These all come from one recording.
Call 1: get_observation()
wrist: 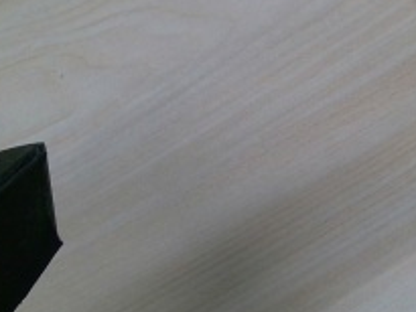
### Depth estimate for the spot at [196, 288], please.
From the viewpoint of this photo, the spot at [196, 288] is 15.1 centimeters away.

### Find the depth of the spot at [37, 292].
Relative to the camera, the spot at [37, 292] sits at a depth of 15.3 centimeters.

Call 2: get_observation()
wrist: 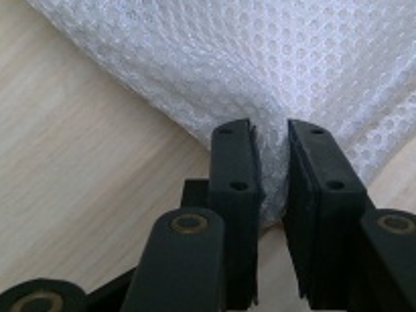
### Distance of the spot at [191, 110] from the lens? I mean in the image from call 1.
The spot at [191, 110] is at a depth of 16.7 centimeters.

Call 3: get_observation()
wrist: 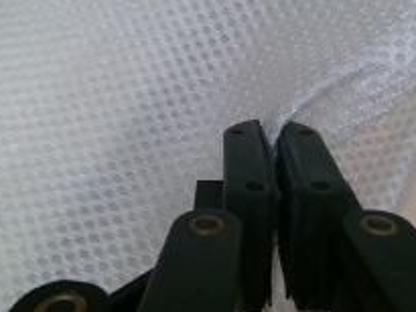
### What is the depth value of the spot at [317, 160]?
Looking through the camera, the spot at [317, 160] is about 8.7 centimeters away.

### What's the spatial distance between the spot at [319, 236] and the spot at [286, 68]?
A string stretched from the spot at [319, 236] to the spot at [286, 68] would measure 5.7 centimeters.

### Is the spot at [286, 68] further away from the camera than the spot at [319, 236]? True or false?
true

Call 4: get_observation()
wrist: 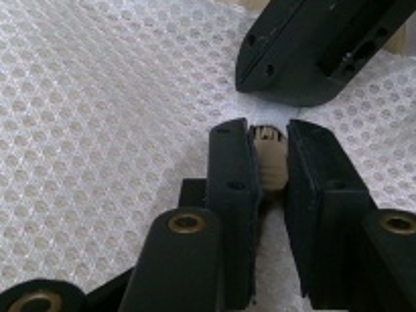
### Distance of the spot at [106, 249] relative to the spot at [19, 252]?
The distance from the spot at [19, 252] to the spot at [106, 249] is 2.0 centimeters.

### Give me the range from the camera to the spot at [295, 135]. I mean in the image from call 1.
The spot at [295, 135] sits 16.3 centimeters from the camera.

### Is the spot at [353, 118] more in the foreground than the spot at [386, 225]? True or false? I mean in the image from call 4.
false

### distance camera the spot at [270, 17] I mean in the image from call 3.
The depth of the spot at [270, 17] is 13.0 centimeters.

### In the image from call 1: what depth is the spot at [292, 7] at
The distance between the lens and the spot at [292, 7] is 17.7 centimeters.

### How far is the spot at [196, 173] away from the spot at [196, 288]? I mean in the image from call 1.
From the spot at [196, 173] to the spot at [196, 288] it is 4.0 centimeters.

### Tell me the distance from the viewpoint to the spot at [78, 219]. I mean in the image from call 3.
The spot at [78, 219] is at a depth of 13.3 centimeters.

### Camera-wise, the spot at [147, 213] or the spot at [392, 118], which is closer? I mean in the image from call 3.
Depth-wise, of the spot at [147, 213] and the spot at [392, 118], the nearer is the spot at [392, 118].

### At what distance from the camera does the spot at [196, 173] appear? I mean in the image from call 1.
The range from the camera to the spot at [196, 173] is 16.1 centimeters.

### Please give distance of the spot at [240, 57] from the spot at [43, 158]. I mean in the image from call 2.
The distance of the spot at [240, 57] from the spot at [43, 158] is about 5.8 centimeters.

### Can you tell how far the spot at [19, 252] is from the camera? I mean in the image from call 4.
Along the camera's viewing axis, the spot at [19, 252] is 10.5 centimeters out.

